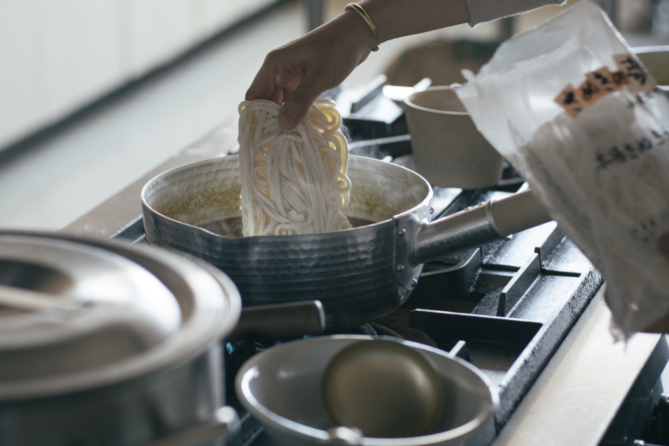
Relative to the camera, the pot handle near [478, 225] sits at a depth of 85 centimetres.
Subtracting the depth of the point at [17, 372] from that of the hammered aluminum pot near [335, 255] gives 24 centimetres.
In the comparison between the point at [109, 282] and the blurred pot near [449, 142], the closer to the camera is the point at [109, 282].
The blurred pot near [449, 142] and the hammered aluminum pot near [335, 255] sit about 34 centimetres from each other.
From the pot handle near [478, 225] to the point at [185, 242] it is 21 centimetres.
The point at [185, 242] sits 83 centimetres from the camera.
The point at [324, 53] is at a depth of 94 centimetres.
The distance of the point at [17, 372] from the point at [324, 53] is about 45 centimetres.
